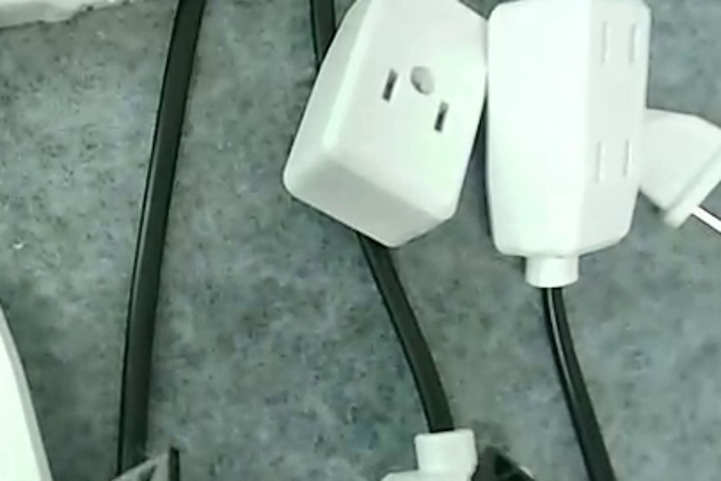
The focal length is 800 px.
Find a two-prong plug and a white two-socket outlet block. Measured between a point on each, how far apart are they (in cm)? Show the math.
Two-prong plug: at (688, 151), depth ≈ 17.8 cm
White two-socket outlet block: at (570, 54), depth ≈ 15.4 cm
Difference across the image ≈ 3.8 cm
Depth difference = 17.8 − 15.4 = 2.4 cm
Distance = √(difference across the image² + depth difference²) = √(3.8² + 2.4²) = 4.5 cm
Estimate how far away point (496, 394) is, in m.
0.178
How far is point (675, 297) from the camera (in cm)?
18.9
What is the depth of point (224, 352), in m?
0.168
